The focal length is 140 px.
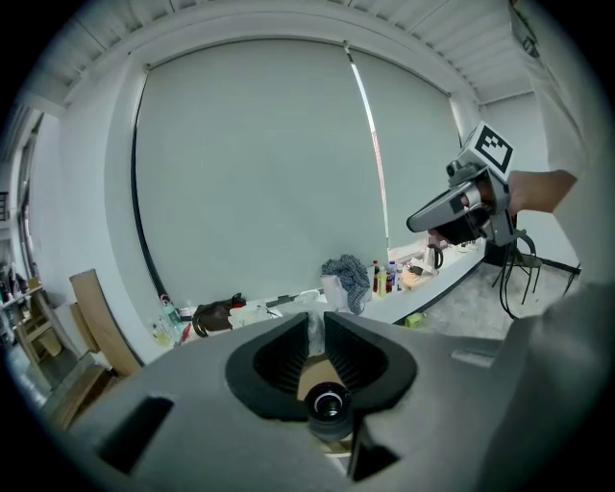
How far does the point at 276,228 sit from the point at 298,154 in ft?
1.541

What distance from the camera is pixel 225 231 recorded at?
31.33 inches

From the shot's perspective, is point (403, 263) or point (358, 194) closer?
point (358, 194)

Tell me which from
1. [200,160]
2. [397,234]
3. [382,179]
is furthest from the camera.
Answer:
[397,234]

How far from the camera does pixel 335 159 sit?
0.848 meters

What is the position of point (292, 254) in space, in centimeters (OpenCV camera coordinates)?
(-11.1, 6.6, 90.4)

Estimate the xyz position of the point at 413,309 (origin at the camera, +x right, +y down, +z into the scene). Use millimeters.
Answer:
(889, 571, 1031)

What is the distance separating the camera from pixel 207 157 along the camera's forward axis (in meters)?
0.680

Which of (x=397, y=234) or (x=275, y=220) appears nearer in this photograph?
(x=275, y=220)

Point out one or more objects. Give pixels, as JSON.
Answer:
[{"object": "tea bag", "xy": [315, 334]}]

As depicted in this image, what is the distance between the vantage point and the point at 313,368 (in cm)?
70.9

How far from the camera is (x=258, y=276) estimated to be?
34.95 inches

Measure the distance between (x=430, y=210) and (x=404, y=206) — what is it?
111.3 centimetres

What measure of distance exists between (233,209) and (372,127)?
1124mm

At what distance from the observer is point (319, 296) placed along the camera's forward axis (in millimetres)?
1077

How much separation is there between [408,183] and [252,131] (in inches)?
47.95

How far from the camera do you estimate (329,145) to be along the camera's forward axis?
82.0 centimetres

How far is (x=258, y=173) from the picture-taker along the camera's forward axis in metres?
0.769
